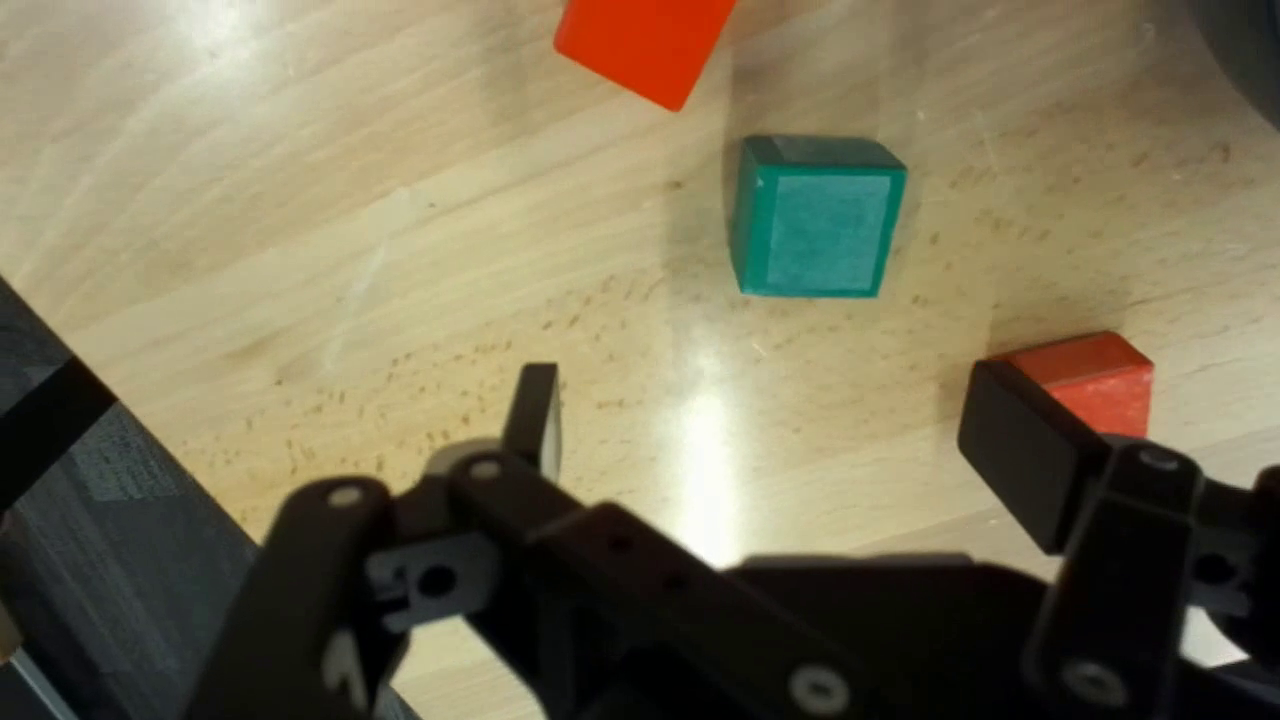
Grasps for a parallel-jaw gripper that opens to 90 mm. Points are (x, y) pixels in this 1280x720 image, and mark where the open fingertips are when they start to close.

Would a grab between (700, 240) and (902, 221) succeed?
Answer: Yes

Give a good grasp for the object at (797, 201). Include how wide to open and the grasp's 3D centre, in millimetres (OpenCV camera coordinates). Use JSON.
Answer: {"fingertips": [[690, 202], [916, 207]], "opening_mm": 57, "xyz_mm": [40, -40, 183]}

